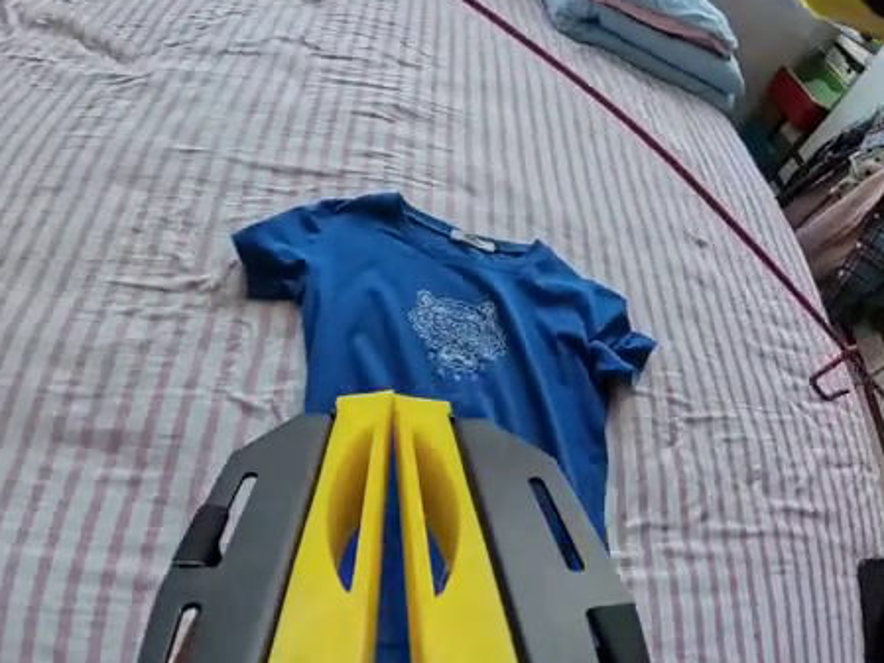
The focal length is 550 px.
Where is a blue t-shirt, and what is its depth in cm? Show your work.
Position in the image: (390, 298)
Opposite edges: (236, 245), (607, 404)
Apparent size = sqrt((607 - 236)**2 + (404 - 245)**2) = 404 px
Physical size ~ 58.8 cm
Depth = focal length * physical size / apparent size = 550 * 58.8 / 404 = 80.0 cm
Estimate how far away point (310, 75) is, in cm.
102.2
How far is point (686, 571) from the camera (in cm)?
70.9
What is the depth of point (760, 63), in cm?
177.5
